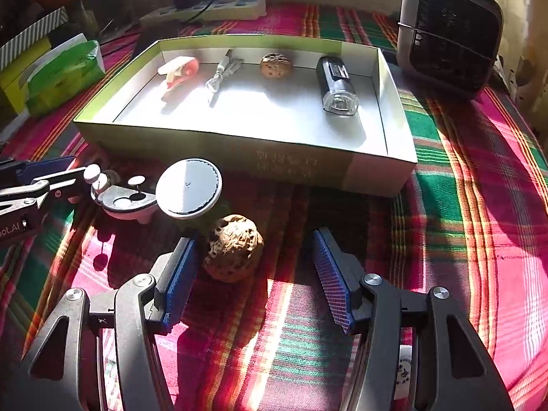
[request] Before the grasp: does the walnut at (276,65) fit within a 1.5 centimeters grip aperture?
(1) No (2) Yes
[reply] (1) No
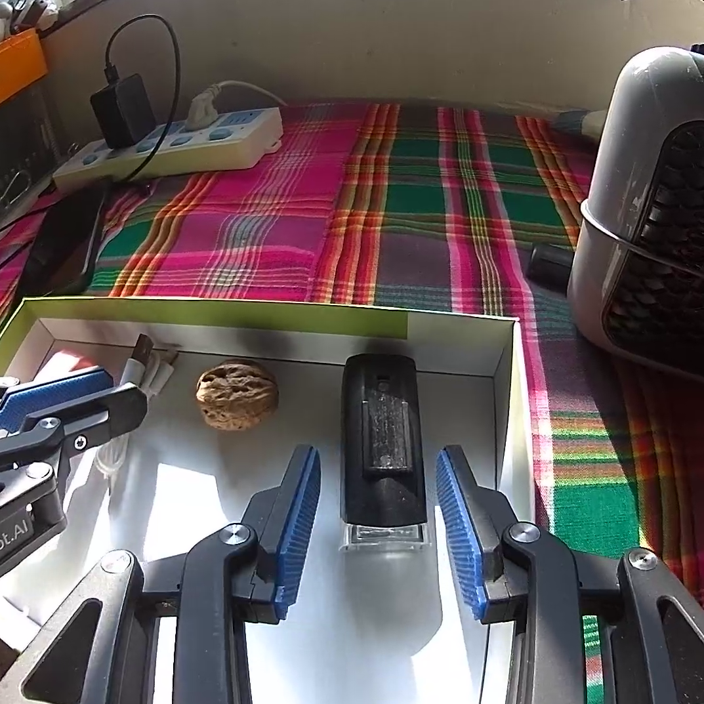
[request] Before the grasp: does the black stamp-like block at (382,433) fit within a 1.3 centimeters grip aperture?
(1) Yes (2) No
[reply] (2) No
